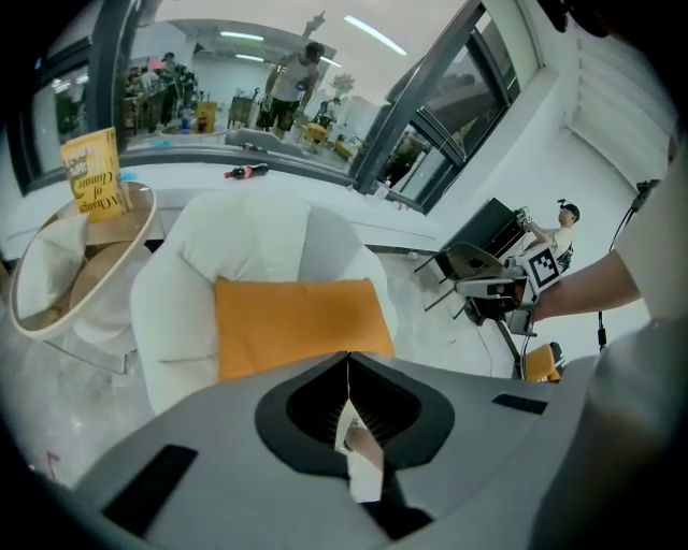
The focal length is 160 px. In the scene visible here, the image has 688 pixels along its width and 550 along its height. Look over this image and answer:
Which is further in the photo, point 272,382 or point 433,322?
point 433,322

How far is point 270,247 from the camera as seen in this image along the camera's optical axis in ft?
1.665

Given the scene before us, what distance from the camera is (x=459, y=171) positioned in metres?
1.207

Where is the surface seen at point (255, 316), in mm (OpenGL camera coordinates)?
(-208, -100, -346)

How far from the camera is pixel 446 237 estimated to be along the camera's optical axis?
67.04 inches

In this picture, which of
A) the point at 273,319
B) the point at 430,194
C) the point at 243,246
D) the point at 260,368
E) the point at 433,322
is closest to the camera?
the point at 260,368

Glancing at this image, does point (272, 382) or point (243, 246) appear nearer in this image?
point (272, 382)

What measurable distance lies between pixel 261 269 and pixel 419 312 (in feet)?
3.683

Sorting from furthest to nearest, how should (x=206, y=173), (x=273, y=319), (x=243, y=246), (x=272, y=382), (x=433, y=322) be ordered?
(x=433, y=322), (x=206, y=173), (x=243, y=246), (x=273, y=319), (x=272, y=382)

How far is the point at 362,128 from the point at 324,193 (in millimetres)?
4262

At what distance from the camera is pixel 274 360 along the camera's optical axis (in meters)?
0.314

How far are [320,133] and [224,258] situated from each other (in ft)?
11.281

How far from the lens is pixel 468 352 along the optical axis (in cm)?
113.1

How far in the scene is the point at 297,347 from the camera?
13.62 inches

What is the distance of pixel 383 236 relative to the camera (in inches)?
48.29

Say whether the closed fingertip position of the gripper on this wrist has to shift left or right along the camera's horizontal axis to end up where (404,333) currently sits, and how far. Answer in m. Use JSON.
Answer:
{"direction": "right", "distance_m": 0.382}

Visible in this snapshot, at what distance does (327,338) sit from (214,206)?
1.489ft

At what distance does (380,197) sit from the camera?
97.9cm

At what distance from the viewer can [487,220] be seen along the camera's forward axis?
139.0 cm

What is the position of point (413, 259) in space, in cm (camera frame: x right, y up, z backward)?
(72.2, 15.3, -162.3)

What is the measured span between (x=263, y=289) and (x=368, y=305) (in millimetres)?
317

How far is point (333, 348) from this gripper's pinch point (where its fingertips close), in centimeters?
30.8

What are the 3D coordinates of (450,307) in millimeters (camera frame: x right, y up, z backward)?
(1040, -331, -1405)

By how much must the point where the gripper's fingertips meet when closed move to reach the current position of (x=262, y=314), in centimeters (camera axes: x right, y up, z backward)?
(-20.1, -4.2, -24.6)

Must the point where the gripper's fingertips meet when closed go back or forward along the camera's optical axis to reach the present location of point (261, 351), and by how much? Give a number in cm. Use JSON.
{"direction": "forward", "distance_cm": 20.6}

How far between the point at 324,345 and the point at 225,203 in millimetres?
458

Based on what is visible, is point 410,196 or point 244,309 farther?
point 410,196
